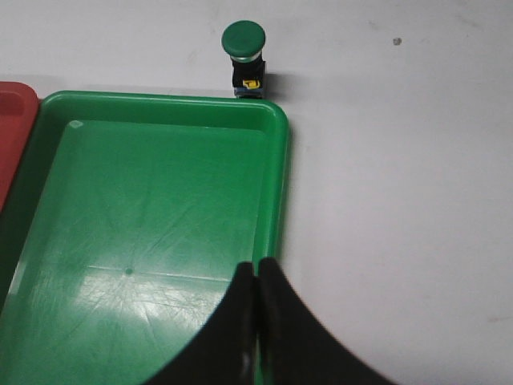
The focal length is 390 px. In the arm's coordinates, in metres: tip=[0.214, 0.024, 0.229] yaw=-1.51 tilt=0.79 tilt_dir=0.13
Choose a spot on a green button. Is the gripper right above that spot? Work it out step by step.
Green button: at (243, 40)
Going straight down, the gripper lands at: (285, 338)
Offset right in the picture ≈ -0.022 m
Offset up in the picture ≈ 0.235 m
Picture right, in the arm's axes = (cos(yaw), sin(yaw)) = (cos(-1.51), sin(-1.51)) = (0.061, -0.998)
Picture up, in the arm's axes = (-sin(yaw), cos(yaw)) = (0.998, 0.061)
Move = offset right × picture right + offset up × picture up = -0.022 × (0.061, -0.998) + 0.235 × (0.998, 0.061) = (0.233, 0.036) m
Goal = tip + move = (0.214, 0.024) + (0.233, 0.036) = (0.447, 0.060) m
Length of the move = √(0.233² + 0.036²) = 0.236 m
Lined up (within 0.02 m)? 0.236 ≥ 0.02, so no
